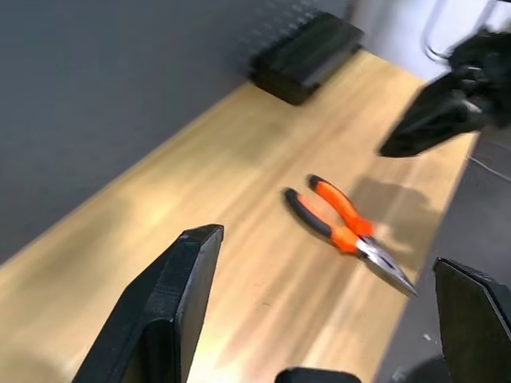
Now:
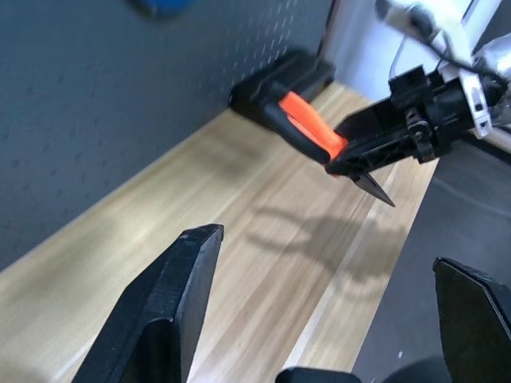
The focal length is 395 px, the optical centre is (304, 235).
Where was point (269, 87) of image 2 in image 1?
[291, 57]
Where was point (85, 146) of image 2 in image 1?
[94, 122]
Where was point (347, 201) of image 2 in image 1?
[377, 180]
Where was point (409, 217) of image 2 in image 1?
[443, 198]
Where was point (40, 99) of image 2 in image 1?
[40, 71]
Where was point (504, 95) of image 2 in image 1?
moved
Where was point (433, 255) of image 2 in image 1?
[463, 235]
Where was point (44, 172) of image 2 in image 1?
[50, 151]
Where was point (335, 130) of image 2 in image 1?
moved
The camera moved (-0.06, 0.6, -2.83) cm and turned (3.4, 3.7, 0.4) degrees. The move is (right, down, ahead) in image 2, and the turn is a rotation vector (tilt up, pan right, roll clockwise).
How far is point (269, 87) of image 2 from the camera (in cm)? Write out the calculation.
In image 1: (291, 57)
Lens distortion: small
Corrected for the turn = (291, 57) rotated by (-3.4, -3.7, -0.4) degrees = (265, 84)
Parallax in x = 265 - 269 = -4 px, too small to triangulate
Estimated depth ~ 53.8 cm
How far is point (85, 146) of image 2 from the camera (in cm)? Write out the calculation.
In image 1: (94, 122)
Lens distortion: small
Corrected for the turn = (94, 122) rotated by (-3.4, -3.7, -0.4) degrees = (63, 145)
Parallax in x = 63 - 85 = -22 px
Pixels from centre = 63 - 304 = -241 px
Depth = (focal length * move right - pixels from centre * move ahead) / parallax = (395 * (-0.06) - (-241) * (-2.83)) / (-22) = (-23.7 - 682.03) / (-22) = -705.73 / (-22) = 32.1 cm
